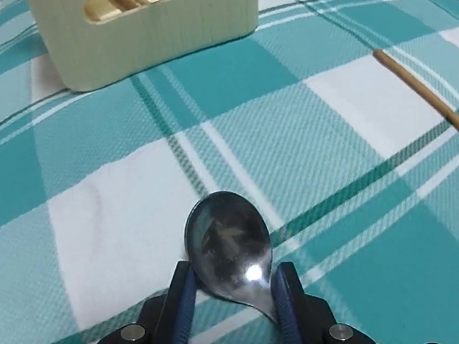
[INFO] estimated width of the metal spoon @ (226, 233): 1.1 inches.
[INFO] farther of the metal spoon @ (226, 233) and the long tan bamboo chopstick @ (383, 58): The long tan bamboo chopstick.
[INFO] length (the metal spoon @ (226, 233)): 1.6 inches.
